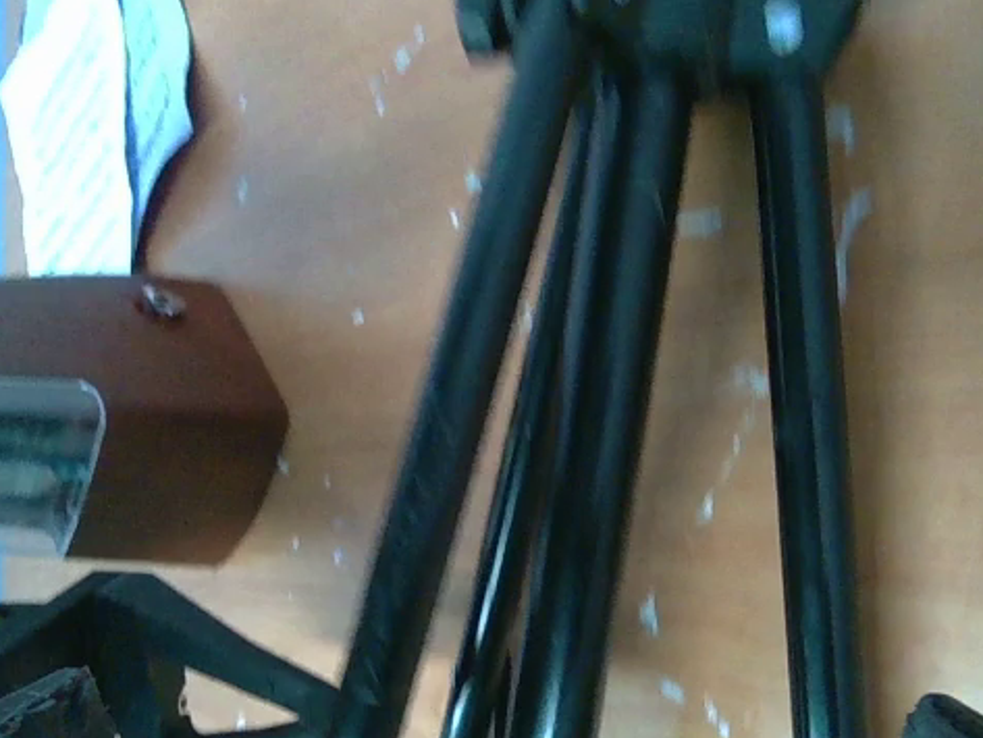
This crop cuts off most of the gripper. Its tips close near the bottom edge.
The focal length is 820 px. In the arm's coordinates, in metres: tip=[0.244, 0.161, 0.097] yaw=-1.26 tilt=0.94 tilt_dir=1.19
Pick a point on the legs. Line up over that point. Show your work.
Legs: pixel (622, 462)
Going straight down, the gripper lands at: (801, 634)
Error right in the picture: about -0.027 m
Error up in the picture: about 0.031 m
Picture right, in the arm's axes = (cos(yaw), sin(yaw)) = (cos(-1.26), sin(-1.26)) = (0.306, -0.952)
Picture up, in the arm's axes = (-sin(yaw), cos(yaw)) = (0.952, 0.306)
Move = error right * picture right + error up * picture up = -0.027 * (0.306, -0.952) + 0.031 * (0.952, 0.306) = (0.021, 0.035) m
Target = tip + move = (0.244, 0.161) + (0.021, 0.035) = (0.265, 0.196) m
Distance to move = sqrt(0.021^2 + 0.035^2) = 0.041 m
Lined up before the move (within 0.02 m)? 0.041 >= 0.02, so no
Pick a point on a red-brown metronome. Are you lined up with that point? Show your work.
Red-brown metronome: pixel (144, 431)
Going straight down, the gripper lands at: (801, 634)
Error right in the picture: about -0.222 m
Error up in the picture: about 0.048 m
Picture right, in the arm's axes = (cos(yaw), sin(yaw)) = (cos(-1.26), sin(-1.26)) = (0.306, -0.952)
Picture up, in the arm's axes = (-sin(yaw), cos(yaw)) = (0.952, 0.306)
Move = error right * picture right + error up * picture up = -0.222 * (0.306, -0.952) + 0.048 * (0.952, 0.306) = (-0.022, 0.226) m
Target = tip + move = (0.244, 0.161) + (-0.022, 0.226) = (0.222, 0.387) m
Distance to move = sqrt((-0.022)^2 + 0.226^2) = 0.227 m
Lined up (within 0.02 m)? 0.227 >= 0.02, so no
